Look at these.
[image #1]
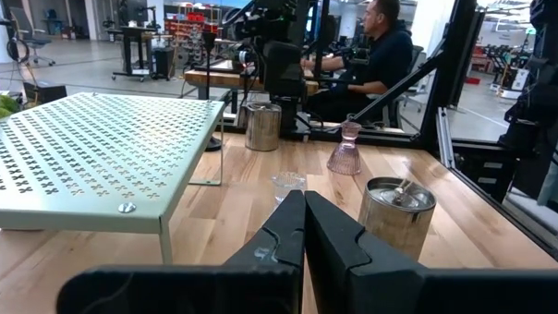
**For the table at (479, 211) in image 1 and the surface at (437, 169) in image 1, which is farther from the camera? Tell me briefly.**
The surface at (437, 169) in image 1 is further away.

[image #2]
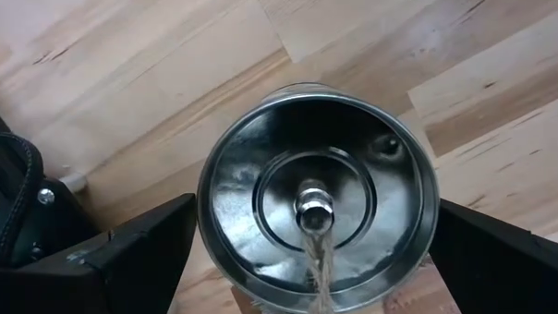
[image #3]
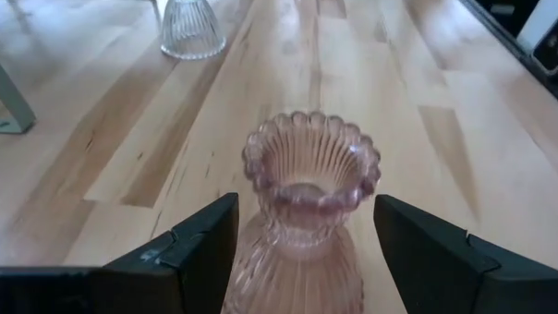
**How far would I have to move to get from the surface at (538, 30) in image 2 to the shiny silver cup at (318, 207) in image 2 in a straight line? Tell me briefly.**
roughly 7.2 in

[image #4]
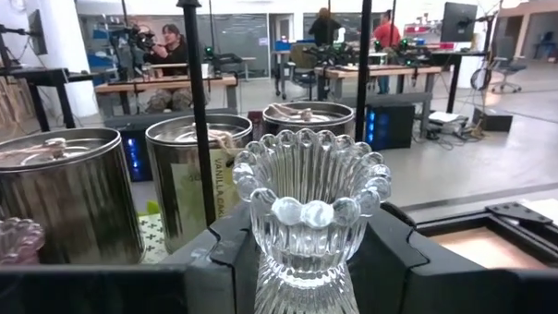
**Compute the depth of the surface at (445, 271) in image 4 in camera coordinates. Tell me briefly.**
Its depth is about 2.1 in.

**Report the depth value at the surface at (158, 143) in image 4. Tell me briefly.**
I'd estimate 7.7 in.

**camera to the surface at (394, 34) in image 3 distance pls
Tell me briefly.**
Around 17.3 in.

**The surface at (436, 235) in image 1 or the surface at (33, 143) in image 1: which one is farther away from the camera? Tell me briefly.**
Probably the surface at (436, 235) in image 1.

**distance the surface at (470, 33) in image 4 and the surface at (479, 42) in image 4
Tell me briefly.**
I get 18.5 in.

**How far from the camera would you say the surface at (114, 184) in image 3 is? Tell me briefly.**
8.1 in or so.

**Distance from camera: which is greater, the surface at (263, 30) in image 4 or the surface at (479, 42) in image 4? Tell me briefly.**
The surface at (263, 30) in image 4 lies farther out.

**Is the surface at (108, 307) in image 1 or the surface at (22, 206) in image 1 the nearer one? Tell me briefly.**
the surface at (108, 307) in image 1

